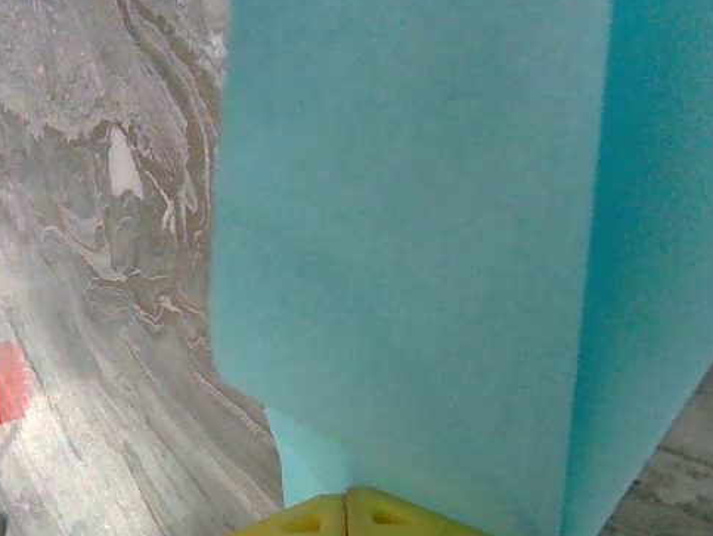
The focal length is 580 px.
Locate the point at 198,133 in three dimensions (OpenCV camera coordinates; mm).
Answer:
(-31, -26, 113)

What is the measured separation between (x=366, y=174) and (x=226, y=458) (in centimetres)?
8.4

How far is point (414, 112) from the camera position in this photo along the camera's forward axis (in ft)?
0.236

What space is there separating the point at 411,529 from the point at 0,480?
61.2 cm

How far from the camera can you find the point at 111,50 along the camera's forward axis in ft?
0.454

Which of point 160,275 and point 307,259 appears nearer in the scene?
point 307,259

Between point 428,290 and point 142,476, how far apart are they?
0.151 m

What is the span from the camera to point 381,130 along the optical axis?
0.076 m

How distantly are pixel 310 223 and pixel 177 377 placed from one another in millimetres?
75

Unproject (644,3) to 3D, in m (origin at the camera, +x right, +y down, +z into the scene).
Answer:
(0.025, -0.023, 0.051)

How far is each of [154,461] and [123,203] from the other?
0.080 m

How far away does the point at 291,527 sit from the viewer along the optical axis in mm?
76

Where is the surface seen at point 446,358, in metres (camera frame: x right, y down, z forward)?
(0.012, 0.012, 0.074)

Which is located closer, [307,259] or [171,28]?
[307,259]

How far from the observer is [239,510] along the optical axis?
0.433 ft

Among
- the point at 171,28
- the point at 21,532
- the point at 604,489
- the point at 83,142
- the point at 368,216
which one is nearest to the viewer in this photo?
the point at 604,489

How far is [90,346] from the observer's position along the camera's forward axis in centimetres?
20.2

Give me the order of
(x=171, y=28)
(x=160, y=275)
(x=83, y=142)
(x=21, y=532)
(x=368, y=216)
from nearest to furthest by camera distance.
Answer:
(x=368, y=216) < (x=171, y=28) < (x=160, y=275) < (x=83, y=142) < (x=21, y=532)

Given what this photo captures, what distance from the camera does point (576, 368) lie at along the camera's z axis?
0.199 feet

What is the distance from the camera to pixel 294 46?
0.285 feet

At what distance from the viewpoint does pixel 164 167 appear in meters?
0.128

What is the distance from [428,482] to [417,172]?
43 mm

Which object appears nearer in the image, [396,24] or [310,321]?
[396,24]
